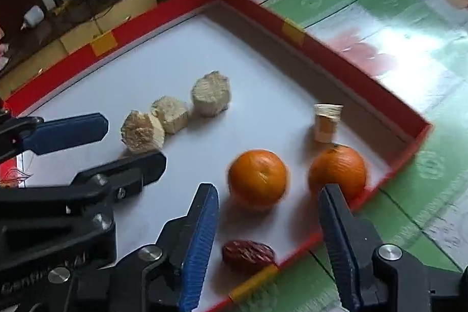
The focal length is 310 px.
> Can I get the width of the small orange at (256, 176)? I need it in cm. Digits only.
3.1
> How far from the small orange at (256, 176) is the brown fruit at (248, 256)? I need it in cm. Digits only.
4.1
